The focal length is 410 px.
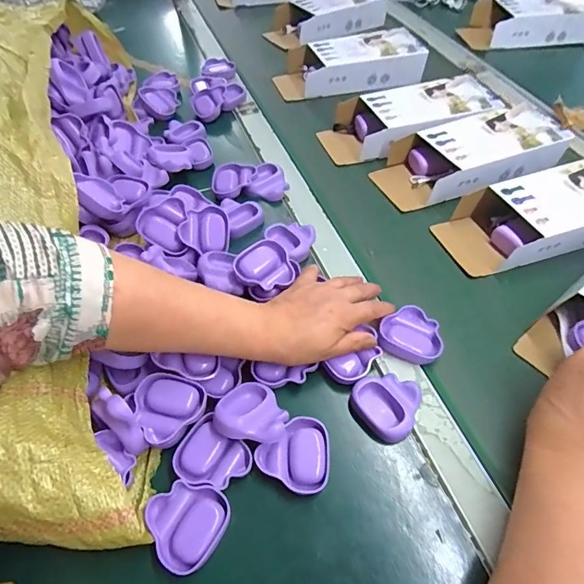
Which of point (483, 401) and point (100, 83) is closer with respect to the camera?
point (483, 401)

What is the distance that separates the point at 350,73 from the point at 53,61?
0.448 m

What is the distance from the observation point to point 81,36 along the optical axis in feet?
2.161

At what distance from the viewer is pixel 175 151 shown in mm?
580

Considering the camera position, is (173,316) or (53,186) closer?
(173,316)

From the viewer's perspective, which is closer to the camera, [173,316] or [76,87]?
[173,316]

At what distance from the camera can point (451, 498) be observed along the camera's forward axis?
0.330 metres

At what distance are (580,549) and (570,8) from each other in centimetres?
93.0

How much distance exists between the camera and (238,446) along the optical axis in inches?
13.62

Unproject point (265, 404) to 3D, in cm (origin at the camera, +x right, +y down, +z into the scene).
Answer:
(-2.4, 10.2, 35.5)

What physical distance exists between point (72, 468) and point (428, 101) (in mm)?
636

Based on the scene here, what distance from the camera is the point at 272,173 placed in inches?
22.54

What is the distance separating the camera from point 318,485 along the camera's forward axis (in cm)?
32.4

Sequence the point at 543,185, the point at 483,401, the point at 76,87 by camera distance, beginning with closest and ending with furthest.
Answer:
the point at 483,401, the point at 543,185, the point at 76,87

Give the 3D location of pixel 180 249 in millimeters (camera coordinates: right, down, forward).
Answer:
(-132, -48, 476)

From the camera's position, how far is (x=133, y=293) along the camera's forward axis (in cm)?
30.7

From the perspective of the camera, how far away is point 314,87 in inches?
28.25

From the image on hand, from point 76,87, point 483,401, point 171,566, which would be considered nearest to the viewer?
point 171,566

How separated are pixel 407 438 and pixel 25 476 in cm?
30.7

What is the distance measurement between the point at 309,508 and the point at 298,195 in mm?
390

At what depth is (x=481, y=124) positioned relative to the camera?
58.3 cm

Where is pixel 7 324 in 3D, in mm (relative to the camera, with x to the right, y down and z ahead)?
(-194, 23, 266)

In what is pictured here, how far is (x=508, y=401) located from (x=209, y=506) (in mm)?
293
